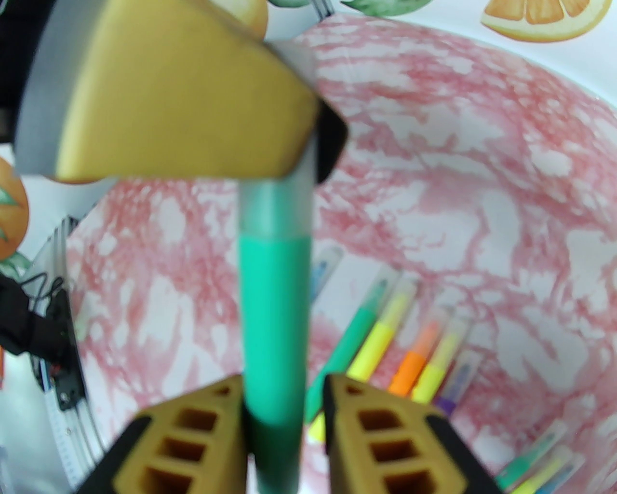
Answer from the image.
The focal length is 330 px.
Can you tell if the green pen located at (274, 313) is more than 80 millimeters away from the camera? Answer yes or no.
no
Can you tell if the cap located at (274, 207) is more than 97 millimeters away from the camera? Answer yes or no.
no
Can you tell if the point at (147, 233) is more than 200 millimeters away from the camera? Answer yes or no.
yes
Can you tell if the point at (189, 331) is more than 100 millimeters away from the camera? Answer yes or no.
yes
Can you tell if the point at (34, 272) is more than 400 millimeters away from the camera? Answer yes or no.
yes
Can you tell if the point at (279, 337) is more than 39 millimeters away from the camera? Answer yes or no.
yes
